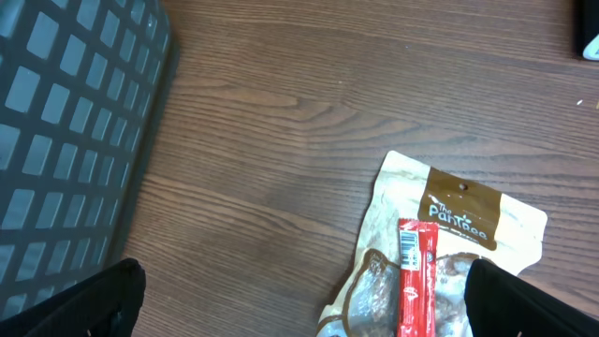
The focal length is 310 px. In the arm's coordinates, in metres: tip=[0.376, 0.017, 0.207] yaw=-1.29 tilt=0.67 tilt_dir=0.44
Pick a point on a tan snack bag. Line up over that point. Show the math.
Tan snack bag: pixel (491, 226)
Spot straight below the gripper: (325, 247)
Error right in the image ≈ 0.150 m
Error up in the image ≈ 0.022 m
Image right, in the arm's axes = (cos(yaw), sin(yaw)) = (cos(-1.29), sin(-1.29)) = (0.277, -0.961)
Image up, in the arm's axes = (-sin(yaw), cos(yaw)) = (0.961, 0.277)
Move = error right * image right + error up * image up = 0.150 * (0.277, -0.961) + 0.022 * (0.961, 0.277) = (0.063, -0.138) m
Target = tip + move = (0.376, 0.017) + (0.063, -0.138) = (0.439, -0.121) m
Length of the move = sqrt(0.063^2 + (-0.138)^2) = 0.152 m
Already lined up (within 0.02 m)? 0.152 >= 0.02, so no
